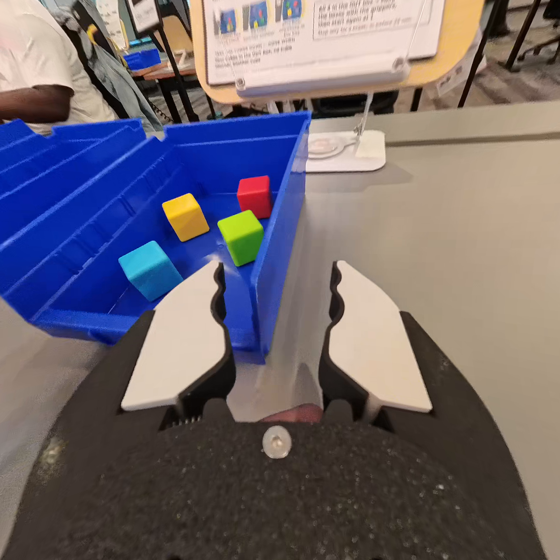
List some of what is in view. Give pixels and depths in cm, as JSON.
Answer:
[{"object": "sign stand", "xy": [345, 151], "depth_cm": 43.0}]

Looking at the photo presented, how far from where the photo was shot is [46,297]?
0.204 m

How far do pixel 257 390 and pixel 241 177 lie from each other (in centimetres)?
30.8

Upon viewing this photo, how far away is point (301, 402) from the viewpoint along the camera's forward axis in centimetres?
17.4

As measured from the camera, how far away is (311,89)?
0.301 meters

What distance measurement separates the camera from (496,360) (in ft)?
0.571

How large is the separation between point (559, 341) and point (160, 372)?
0.268 meters

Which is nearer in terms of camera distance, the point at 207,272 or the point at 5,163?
the point at 207,272

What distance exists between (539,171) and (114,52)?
1.543 metres

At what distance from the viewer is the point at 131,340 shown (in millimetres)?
77

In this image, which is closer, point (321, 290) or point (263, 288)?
point (263, 288)

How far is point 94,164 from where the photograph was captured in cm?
32.9

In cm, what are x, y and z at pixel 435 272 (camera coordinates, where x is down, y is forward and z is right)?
(-0.8, 23.3, 15.4)

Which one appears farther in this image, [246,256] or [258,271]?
[246,256]

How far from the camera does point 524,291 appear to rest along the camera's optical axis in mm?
207

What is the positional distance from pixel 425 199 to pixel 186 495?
0.371m

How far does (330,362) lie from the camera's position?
0.232 ft

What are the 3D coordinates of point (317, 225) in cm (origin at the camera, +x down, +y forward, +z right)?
(-7.1, 30.8, 4.9)
